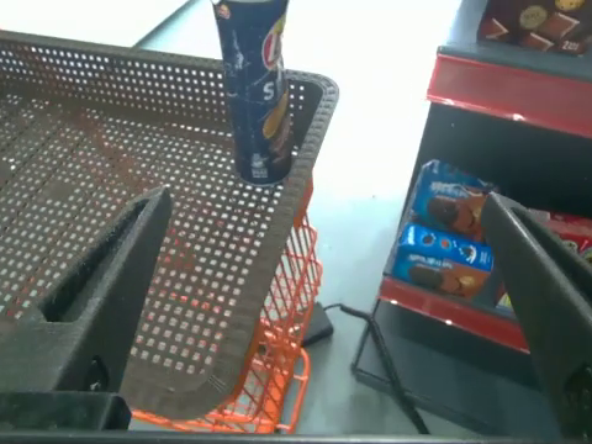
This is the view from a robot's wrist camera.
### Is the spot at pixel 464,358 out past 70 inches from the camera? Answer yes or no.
no

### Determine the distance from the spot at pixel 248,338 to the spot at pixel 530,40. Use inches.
Around 13.6 inches, point to point.

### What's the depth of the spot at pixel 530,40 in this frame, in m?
0.353 meters or so.

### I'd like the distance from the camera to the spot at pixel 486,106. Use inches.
The spot at pixel 486,106 sits about 14.3 inches away.

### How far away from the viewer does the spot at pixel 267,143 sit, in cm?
That's 38.8 centimeters.

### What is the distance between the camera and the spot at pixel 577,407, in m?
The spot at pixel 577,407 sits about 0.083 meters away.

